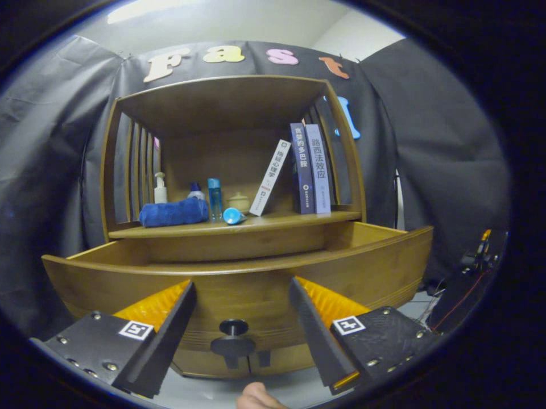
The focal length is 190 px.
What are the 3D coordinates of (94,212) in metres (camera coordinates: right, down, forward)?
(-0.711, 0.026, 0.491)

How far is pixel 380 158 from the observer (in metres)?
0.876

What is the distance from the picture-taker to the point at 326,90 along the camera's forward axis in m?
0.397

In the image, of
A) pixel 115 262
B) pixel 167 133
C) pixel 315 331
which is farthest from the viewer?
pixel 167 133

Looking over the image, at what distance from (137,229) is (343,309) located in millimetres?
432

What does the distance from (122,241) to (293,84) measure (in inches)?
23.46

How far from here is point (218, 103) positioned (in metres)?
0.445

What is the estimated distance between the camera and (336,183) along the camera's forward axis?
475mm

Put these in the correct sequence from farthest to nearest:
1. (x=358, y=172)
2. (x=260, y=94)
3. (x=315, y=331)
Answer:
(x=260, y=94) → (x=358, y=172) → (x=315, y=331)

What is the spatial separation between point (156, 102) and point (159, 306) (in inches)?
20.67

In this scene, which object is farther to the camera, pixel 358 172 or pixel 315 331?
pixel 358 172

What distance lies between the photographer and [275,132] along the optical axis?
717 mm

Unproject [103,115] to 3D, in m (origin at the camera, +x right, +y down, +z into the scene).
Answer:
(-0.757, -0.510, 0.488)

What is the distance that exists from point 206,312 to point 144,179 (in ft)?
1.684

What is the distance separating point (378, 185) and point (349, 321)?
981 millimetres

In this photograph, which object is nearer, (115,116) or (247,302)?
(247,302)

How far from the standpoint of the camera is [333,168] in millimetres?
474

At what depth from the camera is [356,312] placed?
0.277ft

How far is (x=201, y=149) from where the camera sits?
65.5cm

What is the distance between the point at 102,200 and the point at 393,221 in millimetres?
1254

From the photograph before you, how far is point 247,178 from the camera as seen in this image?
2.273 ft

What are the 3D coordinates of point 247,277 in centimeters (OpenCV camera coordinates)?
(-2.0, 7.2, 14.8)

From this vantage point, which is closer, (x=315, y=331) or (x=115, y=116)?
(x=315, y=331)
